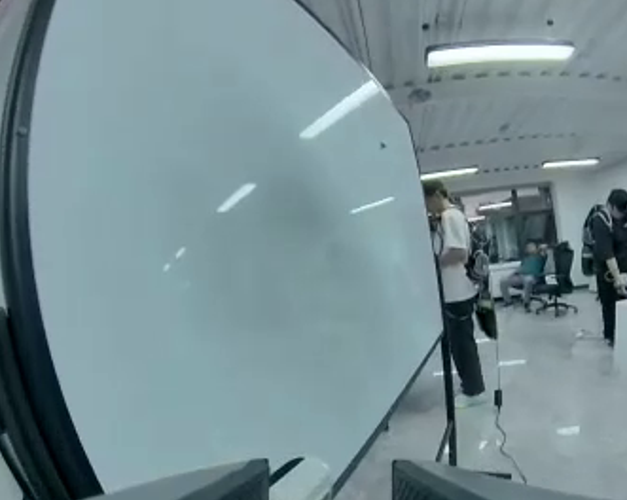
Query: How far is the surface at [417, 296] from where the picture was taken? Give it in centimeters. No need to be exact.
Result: 82 cm
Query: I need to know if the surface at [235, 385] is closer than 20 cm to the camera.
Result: no
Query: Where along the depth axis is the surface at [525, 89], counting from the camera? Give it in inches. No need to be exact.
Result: 101 in
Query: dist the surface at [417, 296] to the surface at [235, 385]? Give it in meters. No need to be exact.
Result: 0.69 m
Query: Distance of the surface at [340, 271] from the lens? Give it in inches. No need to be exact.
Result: 18 in
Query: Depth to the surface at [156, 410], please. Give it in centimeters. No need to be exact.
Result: 18 cm
